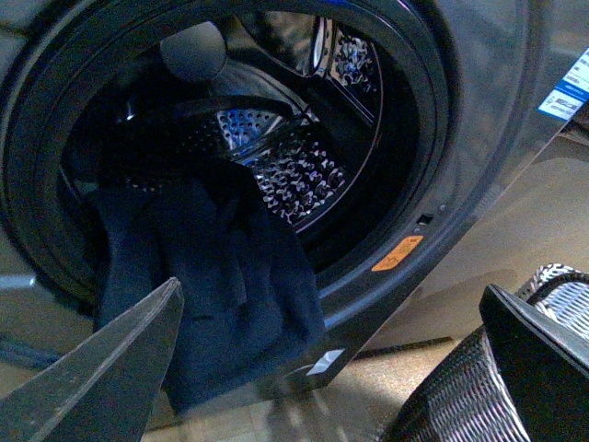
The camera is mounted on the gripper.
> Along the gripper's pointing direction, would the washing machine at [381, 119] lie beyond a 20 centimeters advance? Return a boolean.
True
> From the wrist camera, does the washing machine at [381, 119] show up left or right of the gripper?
right
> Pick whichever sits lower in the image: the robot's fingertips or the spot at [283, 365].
The spot at [283, 365]
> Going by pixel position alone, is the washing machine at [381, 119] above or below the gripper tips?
Above
